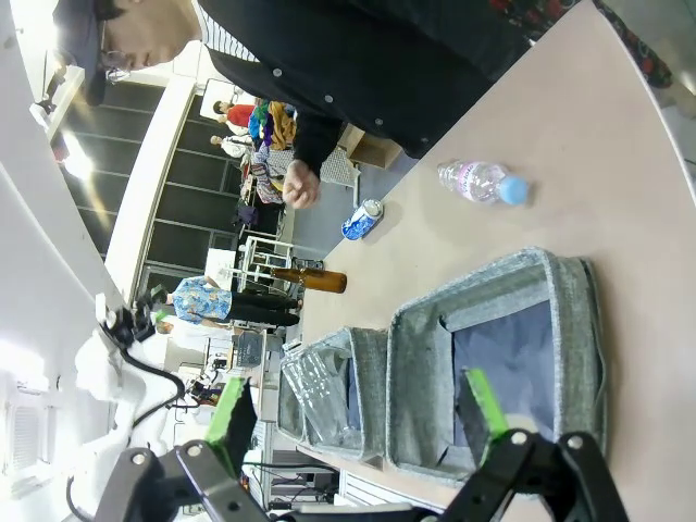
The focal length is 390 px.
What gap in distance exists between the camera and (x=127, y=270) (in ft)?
17.314

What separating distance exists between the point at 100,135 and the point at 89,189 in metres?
0.983

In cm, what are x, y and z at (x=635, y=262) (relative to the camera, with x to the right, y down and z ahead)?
(25.9, -0.5, 28.9)

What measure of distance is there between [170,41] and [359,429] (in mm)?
816

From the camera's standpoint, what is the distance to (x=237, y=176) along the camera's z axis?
671.2cm

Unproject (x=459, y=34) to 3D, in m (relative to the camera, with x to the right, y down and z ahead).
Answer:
(0.163, -0.346, 0.492)

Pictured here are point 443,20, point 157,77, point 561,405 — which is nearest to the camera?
point 561,405

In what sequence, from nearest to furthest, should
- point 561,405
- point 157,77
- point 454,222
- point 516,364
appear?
point 561,405
point 516,364
point 454,222
point 157,77

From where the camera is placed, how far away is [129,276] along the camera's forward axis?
5.286 meters

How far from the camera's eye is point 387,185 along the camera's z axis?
2935mm

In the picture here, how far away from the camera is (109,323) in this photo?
2.694ft

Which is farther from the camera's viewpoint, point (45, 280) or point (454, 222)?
point (45, 280)

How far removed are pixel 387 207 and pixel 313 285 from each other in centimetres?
29.0

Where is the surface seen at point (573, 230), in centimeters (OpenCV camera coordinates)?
(23.7, -4.0, 36.6)

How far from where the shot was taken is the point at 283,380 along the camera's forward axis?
115.8 centimetres

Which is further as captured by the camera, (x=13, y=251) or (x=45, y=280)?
(x=45, y=280)

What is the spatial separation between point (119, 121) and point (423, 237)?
22.031 ft

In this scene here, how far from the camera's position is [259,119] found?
8.309ft

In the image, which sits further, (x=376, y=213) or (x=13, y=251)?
(x=13, y=251)

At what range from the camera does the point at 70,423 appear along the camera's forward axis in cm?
301.1

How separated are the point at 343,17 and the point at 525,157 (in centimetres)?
32.1

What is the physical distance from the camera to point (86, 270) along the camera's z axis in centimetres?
353.8

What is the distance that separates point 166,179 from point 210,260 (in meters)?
1.652
